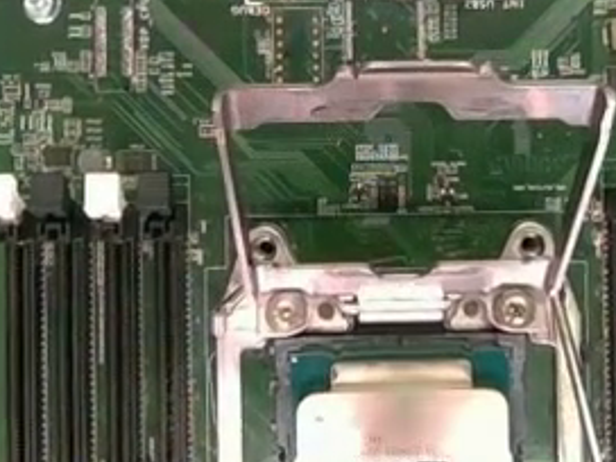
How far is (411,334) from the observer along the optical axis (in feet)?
0.608

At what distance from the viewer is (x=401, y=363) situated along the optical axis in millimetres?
184

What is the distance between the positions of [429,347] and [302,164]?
46 mm

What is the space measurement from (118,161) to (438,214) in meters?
0.068

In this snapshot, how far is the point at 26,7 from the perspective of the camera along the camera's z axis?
0.618ft

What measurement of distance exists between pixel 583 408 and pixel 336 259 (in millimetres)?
60

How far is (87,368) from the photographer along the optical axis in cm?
19.0

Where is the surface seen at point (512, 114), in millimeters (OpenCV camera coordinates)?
(42, -24, 181)

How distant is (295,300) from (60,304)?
0.160 ft

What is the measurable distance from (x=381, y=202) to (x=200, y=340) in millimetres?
47

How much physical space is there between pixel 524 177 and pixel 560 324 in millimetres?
31

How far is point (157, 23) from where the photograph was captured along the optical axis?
0.188 metres

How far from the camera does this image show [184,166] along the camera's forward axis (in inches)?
7.47

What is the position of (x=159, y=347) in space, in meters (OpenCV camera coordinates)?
(-0.030, 0.023, 0.189)

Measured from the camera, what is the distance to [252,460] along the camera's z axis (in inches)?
7.51

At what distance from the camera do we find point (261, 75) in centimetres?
18.6

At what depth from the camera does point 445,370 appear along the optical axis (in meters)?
0.184

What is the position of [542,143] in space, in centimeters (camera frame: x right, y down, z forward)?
(4.9, -1.8, 18.6)
